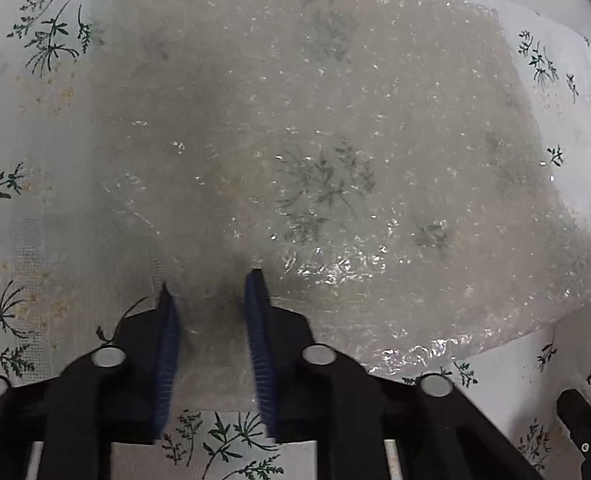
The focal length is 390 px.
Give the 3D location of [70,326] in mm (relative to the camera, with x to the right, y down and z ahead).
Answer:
(-74, 32, 113)

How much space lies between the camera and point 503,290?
166 mm

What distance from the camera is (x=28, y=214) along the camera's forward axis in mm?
112

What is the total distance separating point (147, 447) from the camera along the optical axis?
11.5cm

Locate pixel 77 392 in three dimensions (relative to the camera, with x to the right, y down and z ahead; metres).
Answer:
(-0.041, 0.032, 0.063)

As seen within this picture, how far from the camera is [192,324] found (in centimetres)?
12.5

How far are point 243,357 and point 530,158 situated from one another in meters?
0.18

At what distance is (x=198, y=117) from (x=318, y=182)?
0.05 meters

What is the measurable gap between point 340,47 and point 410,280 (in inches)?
4.04

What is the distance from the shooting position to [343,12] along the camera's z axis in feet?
0.52

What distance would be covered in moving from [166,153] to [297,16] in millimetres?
86

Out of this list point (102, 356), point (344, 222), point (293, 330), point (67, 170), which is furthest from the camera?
point (344, 222)

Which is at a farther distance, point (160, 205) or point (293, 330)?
point (160, 205)

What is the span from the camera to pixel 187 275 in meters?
0.13

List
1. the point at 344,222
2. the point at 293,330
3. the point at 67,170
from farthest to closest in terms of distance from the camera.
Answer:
the point at 344,222, the point at 67,170, the point at 293,330

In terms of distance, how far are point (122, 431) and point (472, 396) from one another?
5.92 inches

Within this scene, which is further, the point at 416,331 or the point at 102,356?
the point at 416,331

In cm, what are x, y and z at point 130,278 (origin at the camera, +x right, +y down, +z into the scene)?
(-5.5, 1.4, 12.1)

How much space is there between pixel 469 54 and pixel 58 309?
0.743ft

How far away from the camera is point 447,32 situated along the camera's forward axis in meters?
0.17

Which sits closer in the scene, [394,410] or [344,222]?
[394,410]

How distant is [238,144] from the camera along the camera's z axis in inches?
5.39

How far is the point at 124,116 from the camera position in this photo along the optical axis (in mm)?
126
